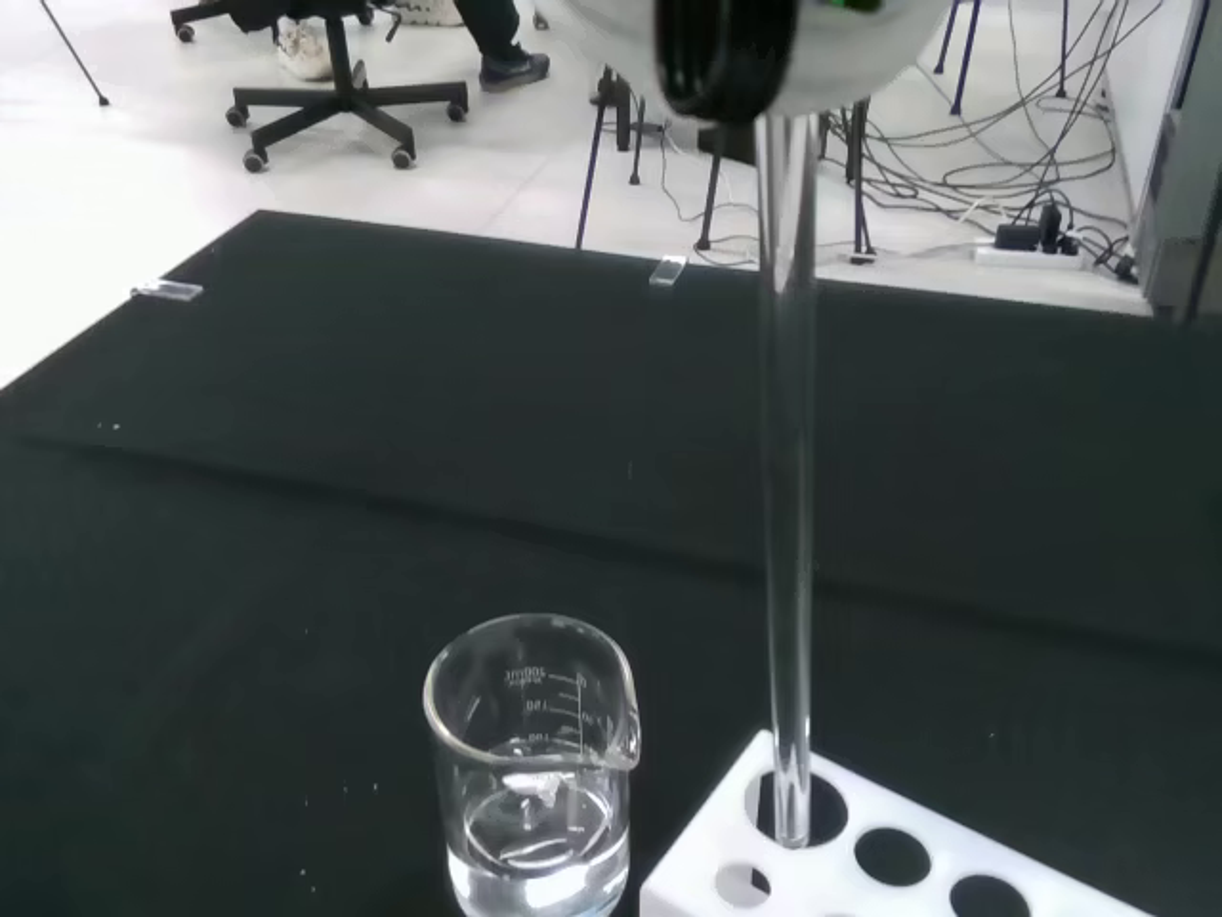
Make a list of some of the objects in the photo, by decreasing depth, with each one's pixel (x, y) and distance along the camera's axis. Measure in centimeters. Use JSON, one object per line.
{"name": "black office chair", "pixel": [352, 94], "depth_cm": 315.1}
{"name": "clear plastic clip", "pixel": [165, 289], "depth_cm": 82.4}
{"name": "glass beaker", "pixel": [533, 719], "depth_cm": 42.7}

